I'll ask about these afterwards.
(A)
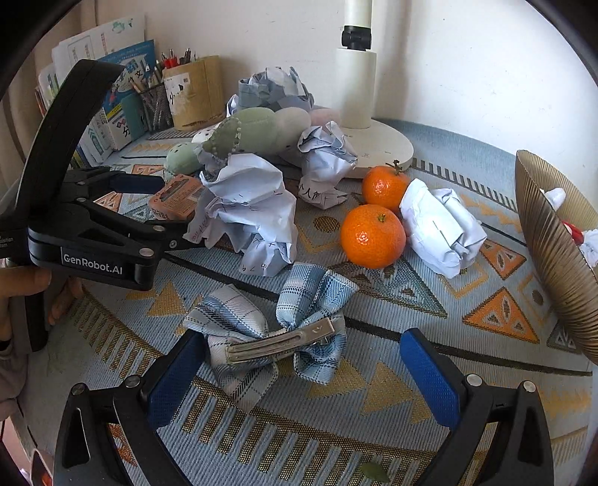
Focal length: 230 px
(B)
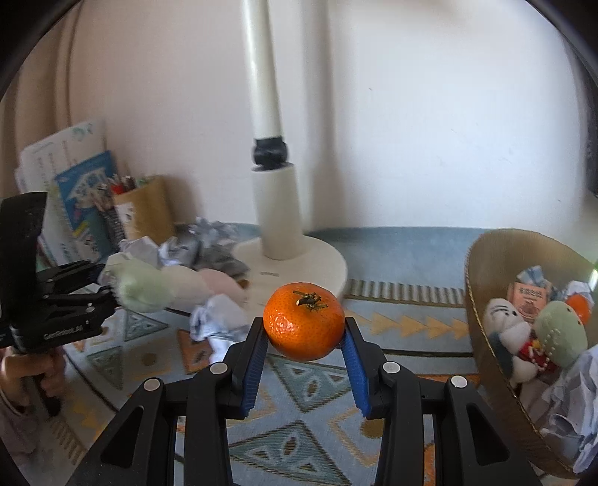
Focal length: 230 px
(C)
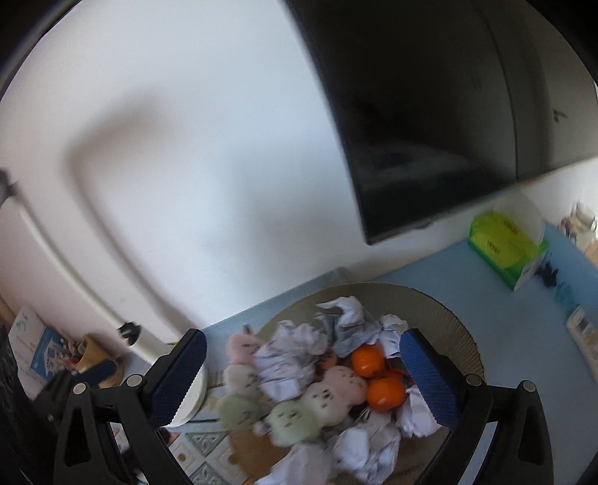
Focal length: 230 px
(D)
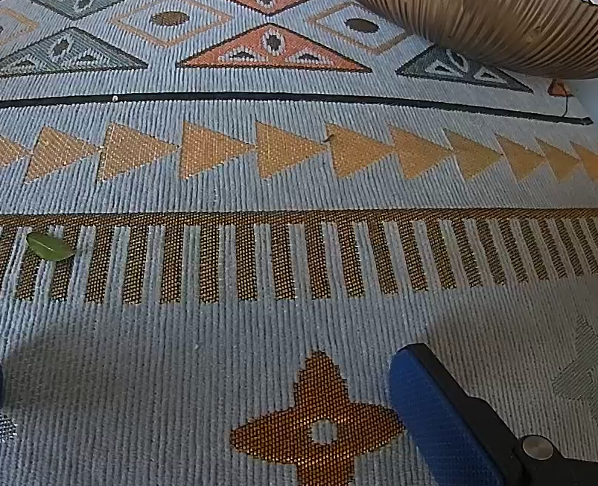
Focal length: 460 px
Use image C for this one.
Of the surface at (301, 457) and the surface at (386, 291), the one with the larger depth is the surface at (386, 291).
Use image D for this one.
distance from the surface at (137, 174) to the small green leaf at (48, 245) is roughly 3.9 centimetres
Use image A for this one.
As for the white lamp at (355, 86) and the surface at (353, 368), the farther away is the white lamp at (355, 86).
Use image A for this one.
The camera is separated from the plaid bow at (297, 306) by 10.9 centimetres.
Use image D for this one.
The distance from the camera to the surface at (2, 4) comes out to 20.0 centimetres.
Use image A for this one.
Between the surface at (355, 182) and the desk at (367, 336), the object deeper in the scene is the surface at (355, 182).
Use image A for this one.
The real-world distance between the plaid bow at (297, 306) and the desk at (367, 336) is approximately 4.1 centimetres.
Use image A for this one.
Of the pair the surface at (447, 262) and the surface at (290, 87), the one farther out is the surface at (290, 87).
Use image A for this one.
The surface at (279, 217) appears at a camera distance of 11.7 centimetres.
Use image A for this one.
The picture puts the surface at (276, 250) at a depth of 12.5 centimetres.
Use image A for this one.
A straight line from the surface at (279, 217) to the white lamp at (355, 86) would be 19.9 centimetres long.
